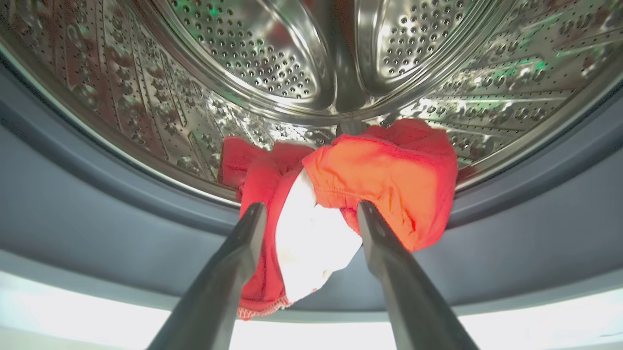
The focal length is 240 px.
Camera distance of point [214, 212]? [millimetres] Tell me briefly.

211 mm, roughly.

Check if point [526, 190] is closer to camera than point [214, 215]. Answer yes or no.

Yes.

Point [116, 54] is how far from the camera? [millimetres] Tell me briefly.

I'd say 231 mm.

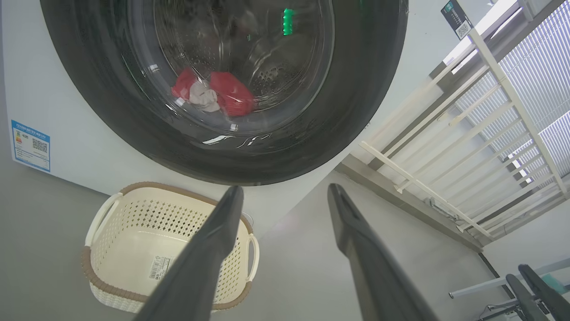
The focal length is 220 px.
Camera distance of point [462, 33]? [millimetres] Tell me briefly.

331 mm, roughly.

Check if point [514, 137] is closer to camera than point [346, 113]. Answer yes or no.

No.

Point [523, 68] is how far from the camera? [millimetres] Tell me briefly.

I'd say 1062 mm.

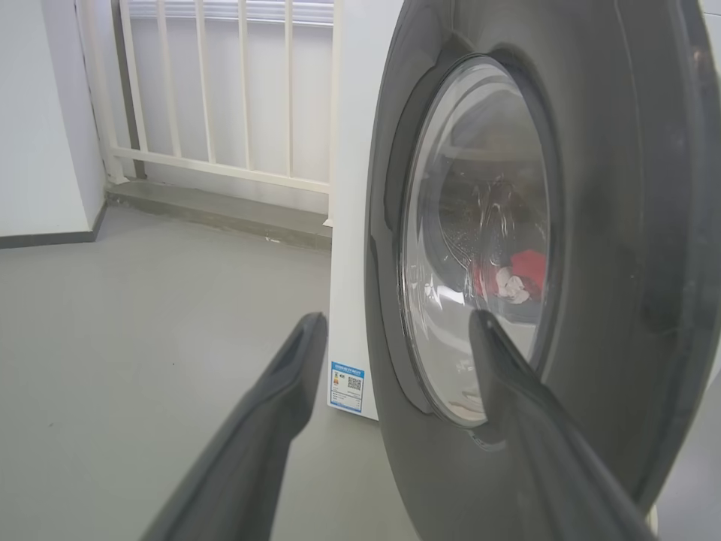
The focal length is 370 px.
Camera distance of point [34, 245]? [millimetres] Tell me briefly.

1321 mm, roughly.

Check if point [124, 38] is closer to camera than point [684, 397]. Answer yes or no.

No.

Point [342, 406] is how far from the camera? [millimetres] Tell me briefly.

I'd say 716 mm.

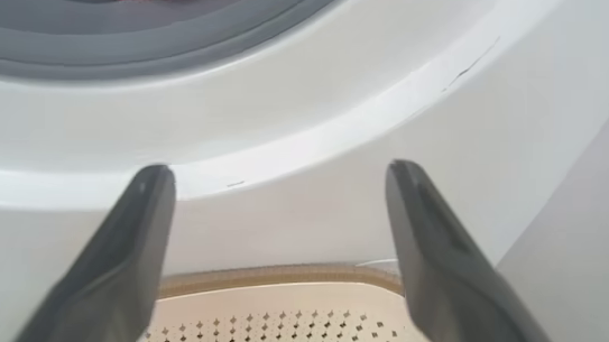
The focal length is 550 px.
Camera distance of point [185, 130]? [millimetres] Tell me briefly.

295 mm, roughly.

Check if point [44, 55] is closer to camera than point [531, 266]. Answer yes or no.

Yes.

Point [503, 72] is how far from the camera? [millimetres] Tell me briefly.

I'd say 276 mm.

